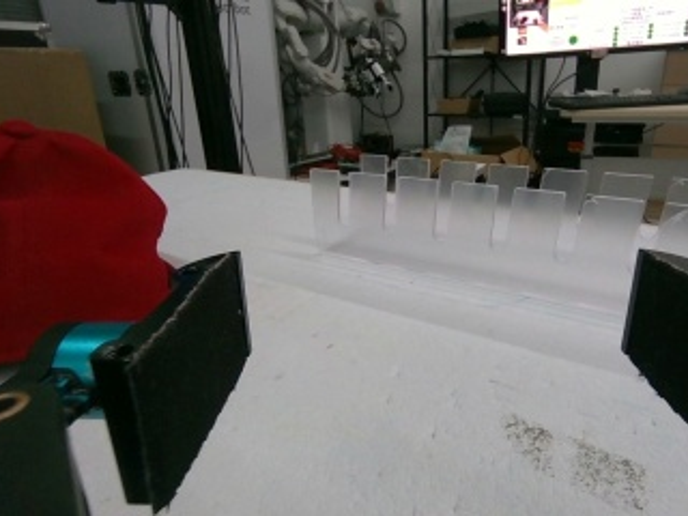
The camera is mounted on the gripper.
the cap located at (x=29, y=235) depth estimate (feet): 0.8
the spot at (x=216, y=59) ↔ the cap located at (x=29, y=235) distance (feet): 4.2
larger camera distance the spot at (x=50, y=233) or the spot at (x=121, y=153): spot at (x=121, y=153)
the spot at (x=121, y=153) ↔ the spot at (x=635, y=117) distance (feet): 7.0
